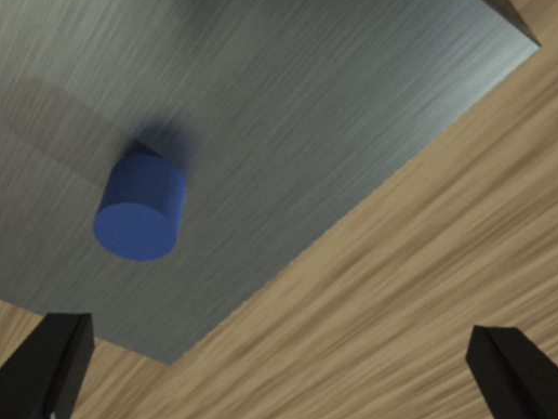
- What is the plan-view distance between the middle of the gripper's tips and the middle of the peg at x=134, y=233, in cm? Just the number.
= 4.5
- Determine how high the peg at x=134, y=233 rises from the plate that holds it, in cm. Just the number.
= 2.1
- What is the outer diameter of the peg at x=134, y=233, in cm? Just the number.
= 2.4
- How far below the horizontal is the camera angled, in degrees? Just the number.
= 46
